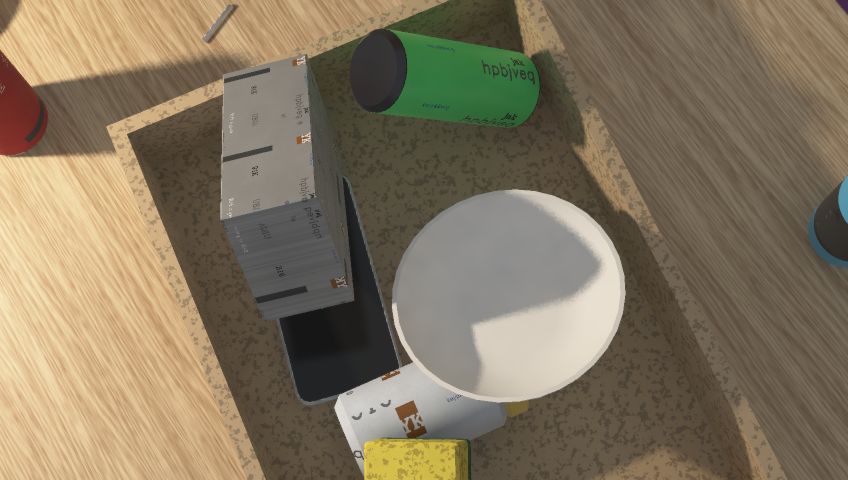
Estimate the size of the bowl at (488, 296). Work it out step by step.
Physical span ~ 14.4 cm
Endpoints: (392, 296), (624, 296)
Span in the image = 624 - 392 = 232 px
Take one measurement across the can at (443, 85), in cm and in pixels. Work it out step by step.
Physical span ~ 5.1 cm
Endpoints: (440, 119), (449, 40)
Span in the image = sqrt((449 - 440)**2 + (119 - 40)**2) = 80 px
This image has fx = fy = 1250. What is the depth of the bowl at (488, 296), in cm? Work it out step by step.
Distance = focal length * physical span / span in the image = 1250 * 14.4 / 232 = 77.6 cm
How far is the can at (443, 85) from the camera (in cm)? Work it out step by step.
Distance = focal length * physical span / span in the image = 1250 * 5.1 / 80 = 79.7 cm
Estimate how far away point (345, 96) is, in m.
0.91
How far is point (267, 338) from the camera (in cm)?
86.1
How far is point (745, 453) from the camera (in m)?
0.78
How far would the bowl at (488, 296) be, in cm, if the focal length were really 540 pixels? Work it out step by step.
Distance = focal length * physical span / span in the image = 540 * 14.4 / 232 = 33.5 cm
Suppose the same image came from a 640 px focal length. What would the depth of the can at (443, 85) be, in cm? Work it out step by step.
Distance = focal length * physical span / span in the image = 640 * 5.1 / 80 = 40.8 cm
